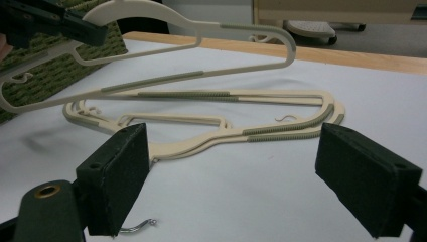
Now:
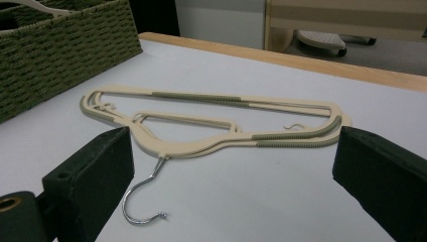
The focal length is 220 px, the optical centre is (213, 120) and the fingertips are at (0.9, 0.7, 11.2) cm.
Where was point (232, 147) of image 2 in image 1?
[222, 144]
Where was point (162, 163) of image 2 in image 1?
[150, 167]
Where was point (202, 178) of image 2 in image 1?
[193, 179]
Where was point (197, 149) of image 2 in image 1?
[187, 149]
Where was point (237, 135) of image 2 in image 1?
[227, 131]
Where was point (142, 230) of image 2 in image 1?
[131, 238]
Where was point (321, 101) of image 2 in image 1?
[313, 90]
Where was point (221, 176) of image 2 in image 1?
[212, 176]
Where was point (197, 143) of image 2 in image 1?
[187, 142]
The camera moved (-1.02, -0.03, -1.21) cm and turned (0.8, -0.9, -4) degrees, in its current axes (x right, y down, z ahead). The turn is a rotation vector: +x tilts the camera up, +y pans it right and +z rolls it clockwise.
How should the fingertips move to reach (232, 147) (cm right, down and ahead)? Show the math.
Same point in image 1: (222, 144)
Lens distortion: small
Corrected for the turn = (222, 144) rotated by (-0.8, 0.9, 4) degrees = (224, 148)
Parallax in x = 224 - 232 = -8 px, too small to triangulate
Depth ≈ 26.9 cm
Right of the camera = (x - centre x) × depth / focal length = (232 - 213) × 26.9 / 220 = 2.3 cm
Down from the camera = (y - centre y) × depth / focal length = (147 - 120) × 26.9 / 220 = 3.3 cm
Offset = (right, down, depth) - fingertips = (2.3, 3.3, 26.9) - (0.9, 0.7, 11.2) = (1.4, 2.6, 15.7) cm
Between the fingers? no
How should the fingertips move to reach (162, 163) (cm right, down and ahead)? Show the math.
Same point in image 1: (150, 167)
Lens distortion: small
Corrected for the turn = (150, 167) rotated by (-0.8, 0.9, 4) degrees = (150, 166)
Parallax in x = 150 - 162 = -12 px
Pixels from centre = 150 - 213 = -63 px
Depth = (focal length × move right - pixels from centre × move ahead) / parallax = (220 × (-1.02) - (-63) × (-1.21)) / (-12) = (-224.4 - 76.23) / (-12) = -300.63 / (-12) = 25.1 cm
Right of the camera = (x - centre x) × depth / focal length = (162 - 213) × 25.1 / 220 = -5.8 cm
Down from the camera = (y - centre y) × depth / focal length = (163 - 120) × 25.1 / 220 = 4.9 cm
Offset = (right, down, depth) - fingertips = (-5.8, 4.9, 25.1) - (0.9, 0.7, 11.2) = (-6.7, 4.2, 13.9) cm
Between the fingers? no
